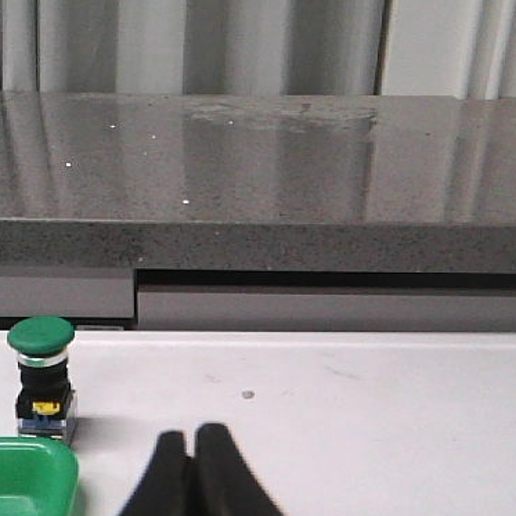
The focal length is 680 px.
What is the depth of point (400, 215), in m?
0.53
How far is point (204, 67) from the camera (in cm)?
110.1
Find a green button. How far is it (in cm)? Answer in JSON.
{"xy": [44, 335], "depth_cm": 39.5}
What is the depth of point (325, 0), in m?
1.05
